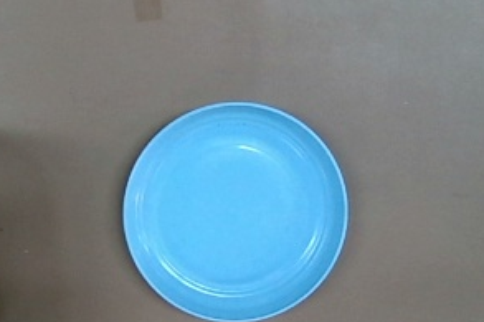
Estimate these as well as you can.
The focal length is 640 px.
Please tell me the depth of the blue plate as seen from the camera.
The camera is 584 mm from the blue plate.
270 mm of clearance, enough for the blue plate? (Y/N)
Y
